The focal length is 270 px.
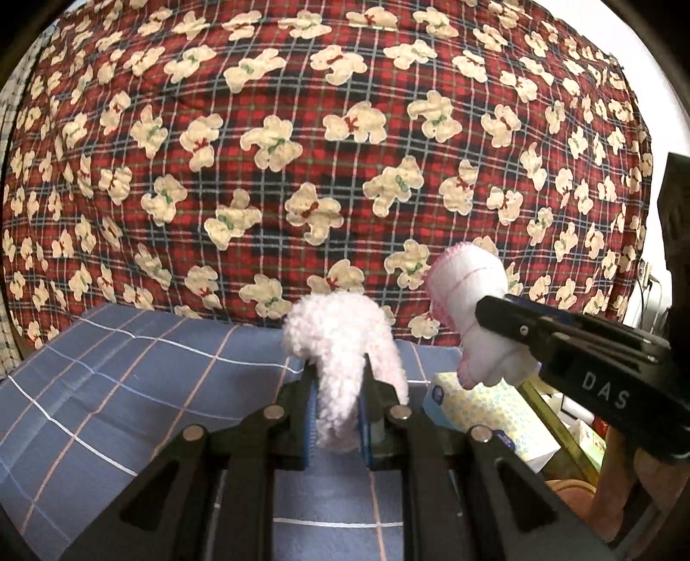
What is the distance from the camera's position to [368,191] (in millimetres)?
298

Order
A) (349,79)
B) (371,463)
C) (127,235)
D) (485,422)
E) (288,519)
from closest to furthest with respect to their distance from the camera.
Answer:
1. (371,463)
2. (288,519)
3. (485,422)
4. (349,79)
5. (127,235)

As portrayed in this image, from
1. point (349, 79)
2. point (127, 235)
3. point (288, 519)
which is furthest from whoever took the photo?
point (127, 235)

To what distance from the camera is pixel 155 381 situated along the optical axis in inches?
8.87

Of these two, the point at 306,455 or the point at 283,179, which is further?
the point at 283,179

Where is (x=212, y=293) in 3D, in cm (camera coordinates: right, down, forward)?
(-18.0, -0.3, 35.0)

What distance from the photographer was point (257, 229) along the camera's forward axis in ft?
1.022

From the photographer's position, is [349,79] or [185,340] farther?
[185,340]

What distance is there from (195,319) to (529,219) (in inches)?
21.80

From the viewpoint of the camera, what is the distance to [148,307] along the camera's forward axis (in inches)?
14.69

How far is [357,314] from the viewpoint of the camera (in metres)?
0.120

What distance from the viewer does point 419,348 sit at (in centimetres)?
38.0

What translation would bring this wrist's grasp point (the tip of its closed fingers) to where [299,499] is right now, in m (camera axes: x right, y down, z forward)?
(-0.027, 0.114, 0.018)

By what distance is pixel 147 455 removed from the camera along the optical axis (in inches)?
5.62

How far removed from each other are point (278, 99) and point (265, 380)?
1.077ft

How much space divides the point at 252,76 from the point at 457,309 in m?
0.340

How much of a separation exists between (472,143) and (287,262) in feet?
0.982

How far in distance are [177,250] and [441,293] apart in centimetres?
33.3

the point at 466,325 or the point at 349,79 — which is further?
the point at 349,79

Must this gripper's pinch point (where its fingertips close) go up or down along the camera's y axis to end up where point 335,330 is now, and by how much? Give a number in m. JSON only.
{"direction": "up", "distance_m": 0.021}

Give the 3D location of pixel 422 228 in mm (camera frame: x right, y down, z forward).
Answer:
(112, -87, 326)

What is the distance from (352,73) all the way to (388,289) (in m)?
0.295

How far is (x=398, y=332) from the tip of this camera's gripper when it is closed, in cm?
28.9

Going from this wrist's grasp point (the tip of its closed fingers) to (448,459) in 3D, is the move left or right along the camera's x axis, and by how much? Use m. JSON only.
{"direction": "right", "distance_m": 0.034}

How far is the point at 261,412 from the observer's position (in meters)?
0.080

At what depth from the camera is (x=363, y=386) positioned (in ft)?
0.308

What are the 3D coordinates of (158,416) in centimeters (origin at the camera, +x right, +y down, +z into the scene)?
(-16.7, 11.3, 18.6)
